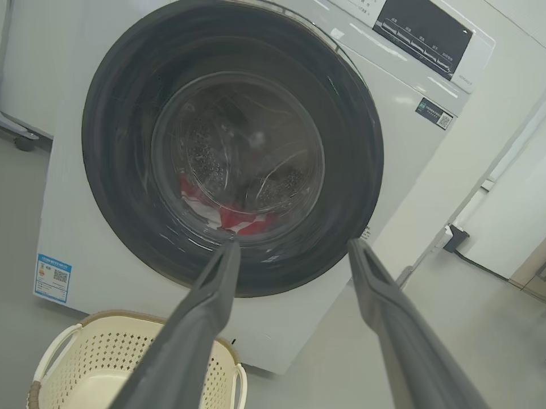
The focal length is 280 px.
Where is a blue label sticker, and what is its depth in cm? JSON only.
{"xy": [52, 270], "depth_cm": 49.8}
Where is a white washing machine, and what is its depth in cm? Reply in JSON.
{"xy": [259, 112], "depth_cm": 46.1}
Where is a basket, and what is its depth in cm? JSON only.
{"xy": [108, 341], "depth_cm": 45.9}
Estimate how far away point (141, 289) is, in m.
0.518
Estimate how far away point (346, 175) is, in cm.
44.6
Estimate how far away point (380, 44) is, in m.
0.395
